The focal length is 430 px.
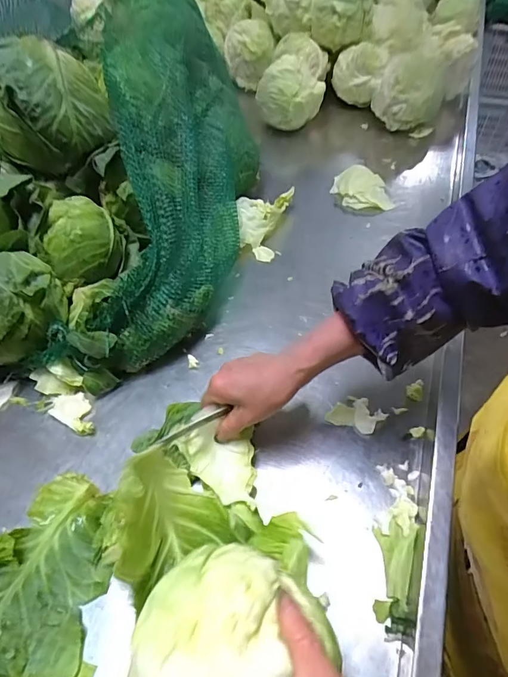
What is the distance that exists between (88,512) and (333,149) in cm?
81.4

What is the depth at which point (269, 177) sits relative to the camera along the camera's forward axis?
821 millimetres

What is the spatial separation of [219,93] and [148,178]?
0.871ft

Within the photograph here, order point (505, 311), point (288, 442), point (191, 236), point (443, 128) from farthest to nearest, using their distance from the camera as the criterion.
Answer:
point (443, 128)
point (191, 236)
point (288, 442)
point (505, 311)

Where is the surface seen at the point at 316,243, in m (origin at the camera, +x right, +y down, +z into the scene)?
(0.099, -0.150, 0.676)

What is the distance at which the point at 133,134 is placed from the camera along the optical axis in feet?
1.815

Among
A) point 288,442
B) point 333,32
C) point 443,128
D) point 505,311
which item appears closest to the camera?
point 505,311

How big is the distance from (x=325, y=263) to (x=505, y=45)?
1.892m

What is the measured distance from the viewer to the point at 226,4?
3.185ft

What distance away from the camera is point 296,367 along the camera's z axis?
0.377 m

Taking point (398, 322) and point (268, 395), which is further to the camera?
point (268, 395)

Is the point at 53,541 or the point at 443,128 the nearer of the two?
the point at 53,541

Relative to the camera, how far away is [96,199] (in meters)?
0.641

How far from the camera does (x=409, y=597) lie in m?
0.378

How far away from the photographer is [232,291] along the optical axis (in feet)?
2.037

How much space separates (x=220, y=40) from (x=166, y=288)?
0.817 metres

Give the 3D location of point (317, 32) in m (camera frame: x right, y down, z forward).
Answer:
(0.140, -0.676, 0.944)

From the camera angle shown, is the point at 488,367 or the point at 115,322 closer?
the point at 115,322

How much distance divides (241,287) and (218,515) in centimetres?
32.4

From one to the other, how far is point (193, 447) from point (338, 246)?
1.303 ft

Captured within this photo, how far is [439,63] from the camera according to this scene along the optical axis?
2.780ft

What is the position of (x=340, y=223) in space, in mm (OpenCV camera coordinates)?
(144, -192, 713)

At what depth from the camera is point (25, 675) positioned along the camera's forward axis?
0.352m
